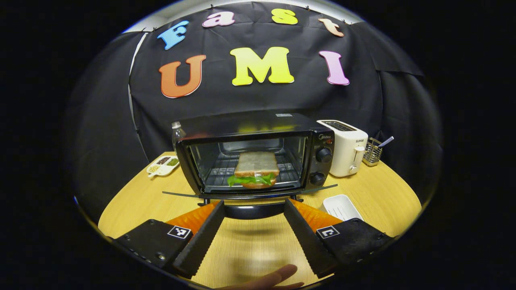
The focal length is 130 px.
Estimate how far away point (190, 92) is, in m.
0.592
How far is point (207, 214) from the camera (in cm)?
10.6
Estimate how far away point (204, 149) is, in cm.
33.3
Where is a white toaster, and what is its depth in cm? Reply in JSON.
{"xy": [350, 136], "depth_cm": 28.3}
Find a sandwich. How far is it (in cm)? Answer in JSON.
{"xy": [256, 170], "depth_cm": 27.9}
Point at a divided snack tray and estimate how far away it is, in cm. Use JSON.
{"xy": [163, 169], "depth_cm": 43.9}
